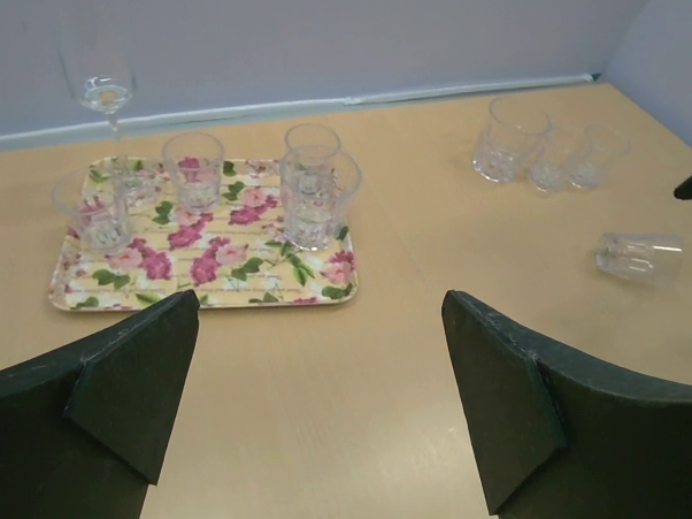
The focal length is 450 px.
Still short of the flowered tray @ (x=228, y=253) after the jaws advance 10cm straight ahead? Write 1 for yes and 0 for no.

1

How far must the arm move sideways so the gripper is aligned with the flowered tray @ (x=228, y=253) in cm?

About 11.1cm to the left, I think.

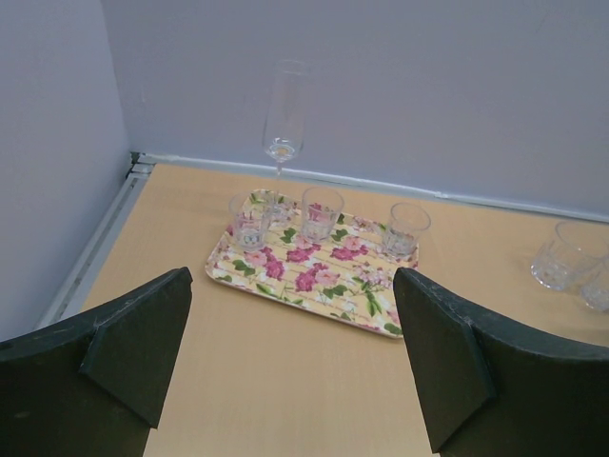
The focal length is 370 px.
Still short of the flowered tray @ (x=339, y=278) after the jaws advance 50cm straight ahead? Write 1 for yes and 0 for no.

0

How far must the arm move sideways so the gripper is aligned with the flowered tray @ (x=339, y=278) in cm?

About 5.4cm to the right, I think.

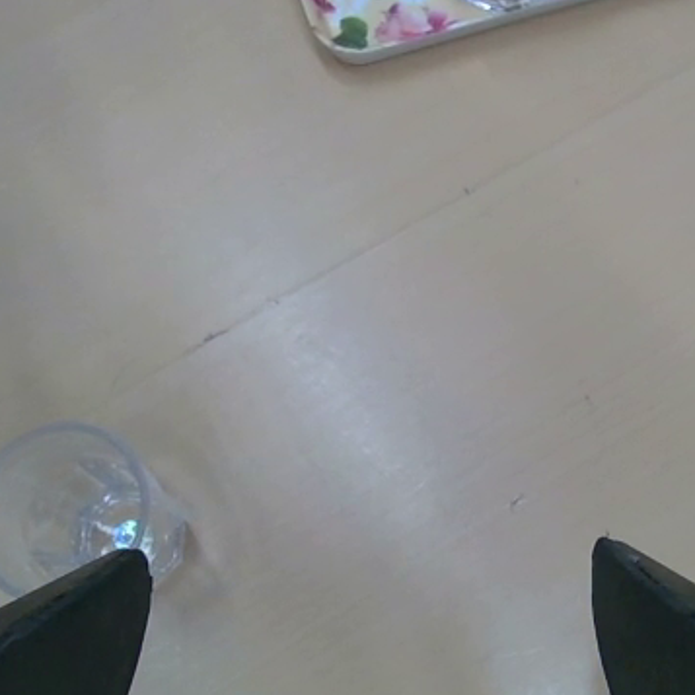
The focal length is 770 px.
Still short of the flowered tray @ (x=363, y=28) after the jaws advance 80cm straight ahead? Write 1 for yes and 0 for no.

0

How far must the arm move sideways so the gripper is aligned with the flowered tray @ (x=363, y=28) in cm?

About 0.9cm to the left, I think.

